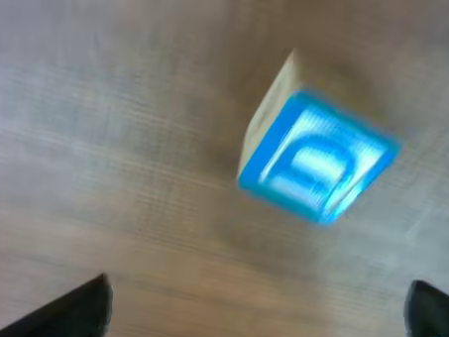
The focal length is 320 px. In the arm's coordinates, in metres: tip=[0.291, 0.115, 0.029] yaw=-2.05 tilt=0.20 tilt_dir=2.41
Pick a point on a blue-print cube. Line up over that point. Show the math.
Blue-print cube: pixel (315, 154)
Spot straight below the gripper: (264, 206)
Offset right in the image ≈ 0.014 m
Offset up in the image ≈ 0.043 m
Image right, in the arm's axes = (cos(yaw), sin(yaw)) = (cos(-2.05), sin(-2.05)) = (-0.461, -0.887)
Image up, in the arm's axes = (-sin(yaw), cos(yaw)) = (0.887, -0.461)
Move = offset right · image right + offset up · image up = 0.014 · (-0.461, -0.887) + 0.043 · (0.887, -0.461) = (0.032, -0.032) m
Goal = tip + move = (0.291, 0.115) + (0.032, -0.032) = (0.323, 0.083) m
Length of the move = √(0.032² + (-0.032)²) = 0.045 m
Lined up to begin with (within 0.02 m)? 0.045 ≥ 0.02, so no
